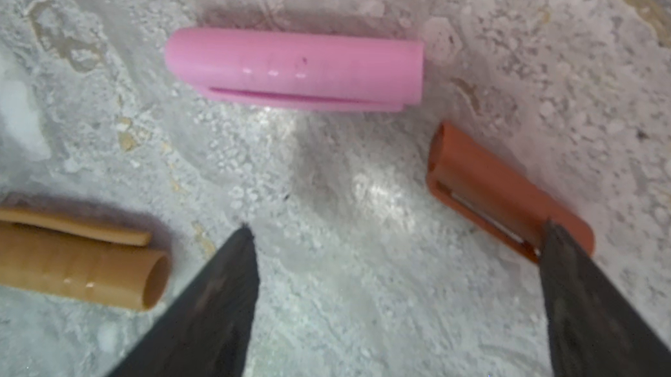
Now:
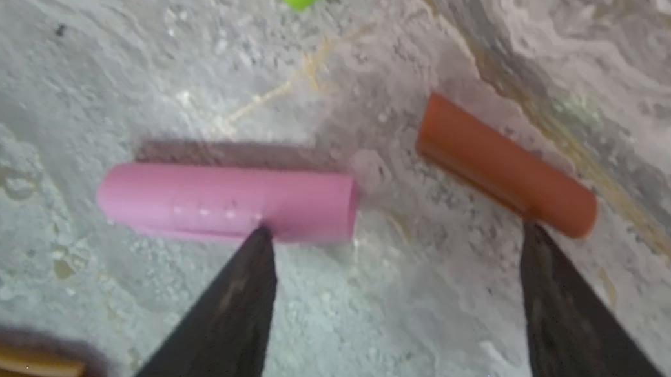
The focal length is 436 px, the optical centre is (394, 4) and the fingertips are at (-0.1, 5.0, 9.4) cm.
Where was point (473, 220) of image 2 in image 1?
[545, 91]
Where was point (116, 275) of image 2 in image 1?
[180, 147]
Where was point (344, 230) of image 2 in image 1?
[415, 98]
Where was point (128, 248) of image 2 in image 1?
[192, 120]
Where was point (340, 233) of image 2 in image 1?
[411, 100]
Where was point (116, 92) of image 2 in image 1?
out of view
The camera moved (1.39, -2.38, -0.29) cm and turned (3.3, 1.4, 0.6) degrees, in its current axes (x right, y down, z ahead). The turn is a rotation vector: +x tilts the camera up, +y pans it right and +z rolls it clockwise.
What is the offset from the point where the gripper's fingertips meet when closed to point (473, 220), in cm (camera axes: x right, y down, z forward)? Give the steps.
In image 1: (545, 91)
Lens distortion: small
Corrected for the turn = (545, 91) rotated by (-3.3, -1.4, -0.6) degrees = (536, 115)
Parallax in y = 115 − 220 = -105 px
Pixels from centre = 115 − 4 = 111 px
Depth = (focal length × move down − pixels from centre × move ahead) ÷ parallax = (436 × (-2.38) − 111 × (-0.29)) ÷ (-105) = (-1037.68 − (-32.19)) ÷ (-105) = -1005.49 ÷ (-105) = 9.6 cm
Right of the camera ≈ 1.7 cm
Down from the camera ≈ 4.5 cm
Offset = (right, down, depth) − fingertips = (1.7, 4.5, 9.6) − (-0.1, 5.0, 9.4) = (1.8, -0.5, 0.2) cm
Between the fingers? yes
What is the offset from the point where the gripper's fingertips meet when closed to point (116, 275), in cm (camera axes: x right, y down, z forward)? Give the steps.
In image 1: (180, 147)
Lens distortion: small
Corrected for the turn = (180, 147) rotated by (-3.3, -1.4, -0.6) degrees = (164, 180)
Parallax in y = 180 − 275 = -95 px
Pixels from centre = 180 − 4 = 176 px
Depth = (focal length × move down − pixels from centre × move ahead) ÷ parallax = (436 × (-2.38) − 176 × (-0.29)) ÷ (-95) = (-1037.68 − (-51.04)) ÷ (-95) = -986.64 ÷ (-95) = 10.4 cm
Right of the camera ≈ -6.7 cm
Down from the camera ≈ 6.1 cm
Offset = (right, down, depth) − fingertips = (-6.7, 6.1, 10.4) − (-0.1, 5.0, 9.4) = (-6.6, 1.1, 1.0) cm
Between the fingers? no
